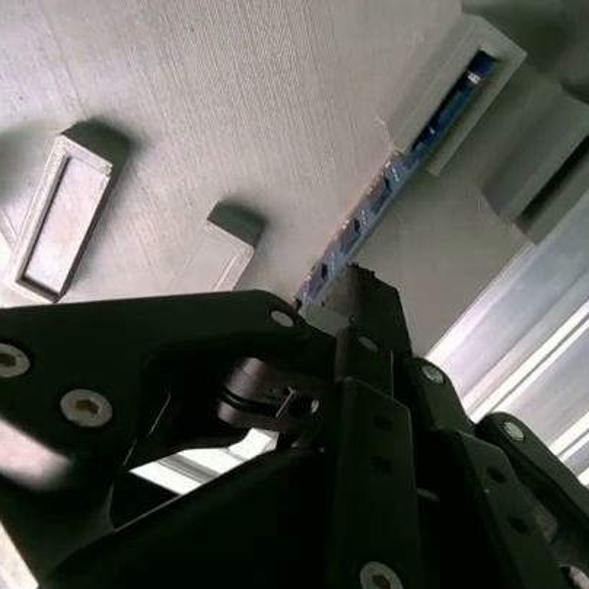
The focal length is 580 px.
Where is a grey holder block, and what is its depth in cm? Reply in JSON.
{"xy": [88, 153], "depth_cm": 16.3}
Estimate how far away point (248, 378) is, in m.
0.11
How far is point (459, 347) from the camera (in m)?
0.21
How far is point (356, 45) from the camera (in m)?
0.16
